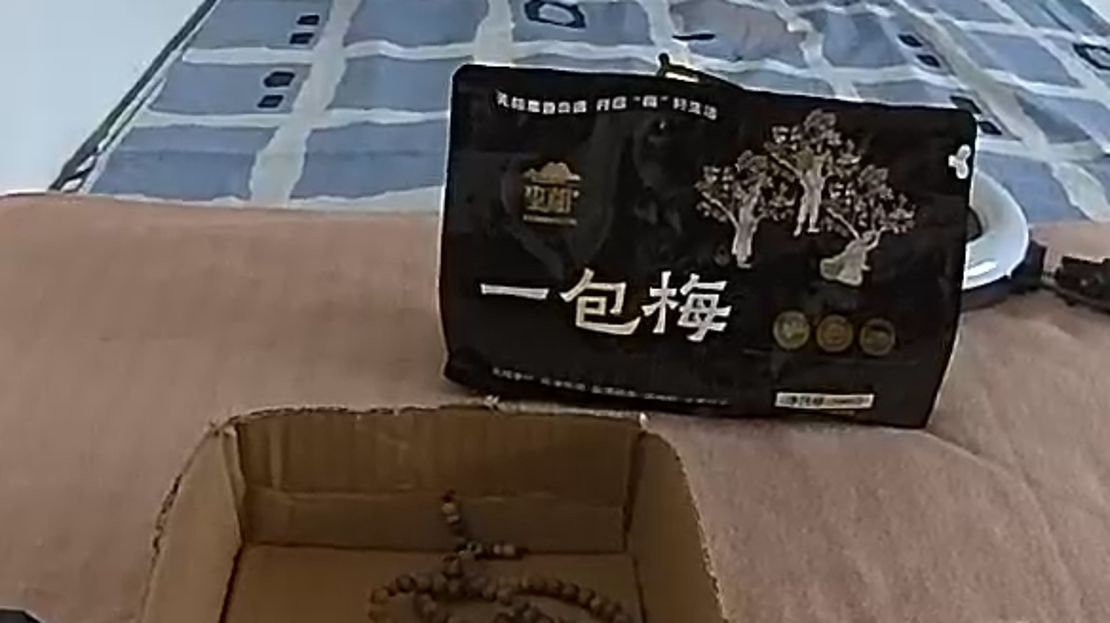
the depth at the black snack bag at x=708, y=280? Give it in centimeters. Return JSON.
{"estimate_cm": 51.9}

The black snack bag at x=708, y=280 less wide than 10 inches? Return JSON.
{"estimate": true}

